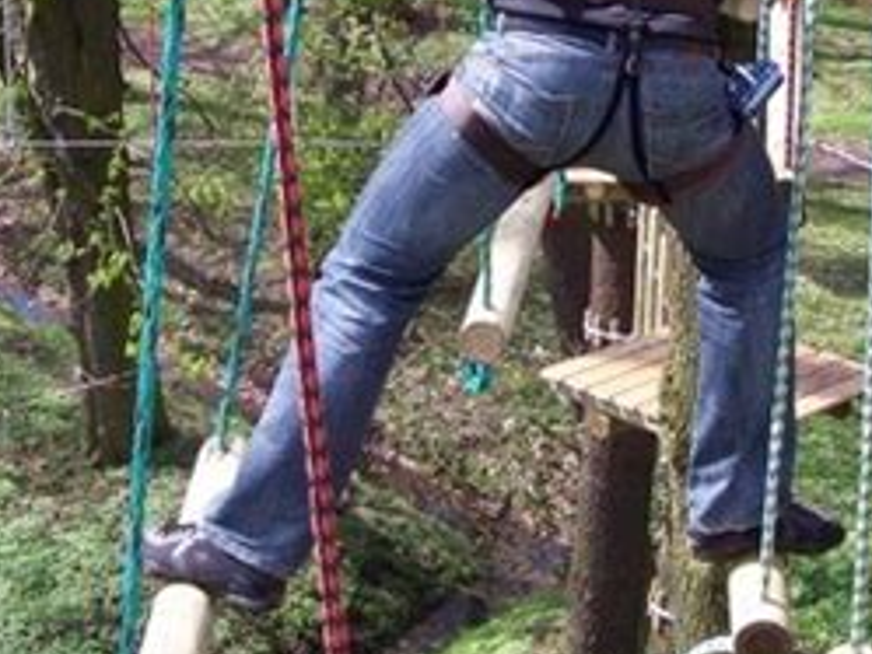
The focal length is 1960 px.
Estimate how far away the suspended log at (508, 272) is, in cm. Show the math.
Edges: (546, 178), (482, 366)
Actual size ≈ 36.8 cm
Apparent size = √((546 - 482)² + (366 - 178)²) = 199 px
Distance from the camera = focal length × actual size / apparent size = 1960 × 36.8 / 199 = 362.5 cm
